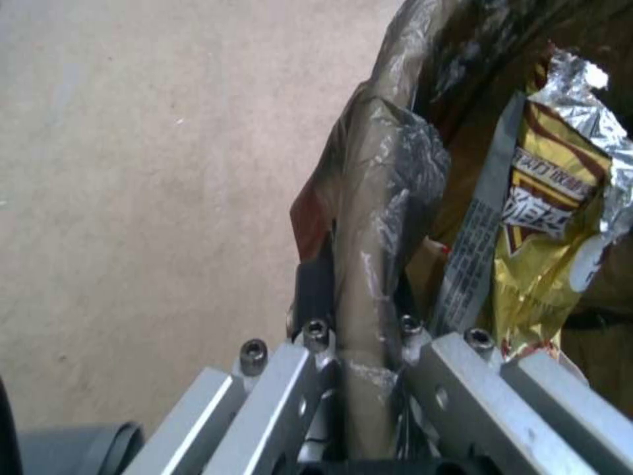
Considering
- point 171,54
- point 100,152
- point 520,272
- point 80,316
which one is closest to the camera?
point 520,272

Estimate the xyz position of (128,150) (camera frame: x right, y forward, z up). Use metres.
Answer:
(-0.389, 0.671, 0.141)

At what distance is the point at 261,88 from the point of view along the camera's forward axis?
809 millimetres

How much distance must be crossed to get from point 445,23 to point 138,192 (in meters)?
0.62

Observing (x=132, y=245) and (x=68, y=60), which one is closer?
(x=132, y=245)

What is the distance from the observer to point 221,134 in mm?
713

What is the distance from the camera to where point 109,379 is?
0.46m

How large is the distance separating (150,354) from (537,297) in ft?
1.62

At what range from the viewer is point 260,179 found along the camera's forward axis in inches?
25.84

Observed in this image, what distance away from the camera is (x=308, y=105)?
2.576 ft

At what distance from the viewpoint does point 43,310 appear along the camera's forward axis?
497 mm

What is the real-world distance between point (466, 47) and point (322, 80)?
72.5cm

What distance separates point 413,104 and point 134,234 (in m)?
0.57

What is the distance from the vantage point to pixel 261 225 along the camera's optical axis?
59.9 centimetres

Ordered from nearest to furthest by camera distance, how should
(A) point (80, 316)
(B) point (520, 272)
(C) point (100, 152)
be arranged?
1. (B) point (520, 272)
2. (A) point (80, 316)
3. (C) point (100, 152)

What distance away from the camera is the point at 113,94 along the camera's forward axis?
74.8cm

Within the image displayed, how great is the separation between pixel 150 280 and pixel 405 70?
0.52 m

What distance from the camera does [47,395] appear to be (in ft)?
1.42

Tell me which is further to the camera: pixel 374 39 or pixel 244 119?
pixel 374 39

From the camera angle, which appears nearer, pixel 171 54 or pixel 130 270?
pixel 130 270

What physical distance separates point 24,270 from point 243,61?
593 millimetres

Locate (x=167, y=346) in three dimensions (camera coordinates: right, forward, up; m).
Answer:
(-0.222, 0.485, -0.120)

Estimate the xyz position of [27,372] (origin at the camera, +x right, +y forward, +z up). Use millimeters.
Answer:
(-398, 442, -138)
